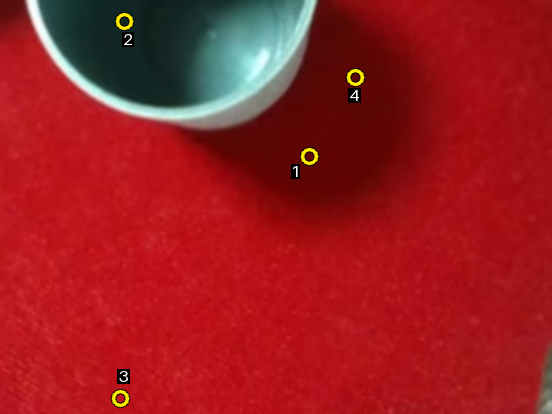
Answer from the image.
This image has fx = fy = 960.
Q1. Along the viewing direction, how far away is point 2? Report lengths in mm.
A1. Around 310 mm

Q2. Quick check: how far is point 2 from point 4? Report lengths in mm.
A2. Around 79 mm

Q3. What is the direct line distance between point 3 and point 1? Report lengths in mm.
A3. Around 105 mm

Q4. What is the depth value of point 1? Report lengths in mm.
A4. Around 326 mm

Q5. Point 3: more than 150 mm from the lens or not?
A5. Yes

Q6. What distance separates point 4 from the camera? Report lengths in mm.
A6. Around 325 mm

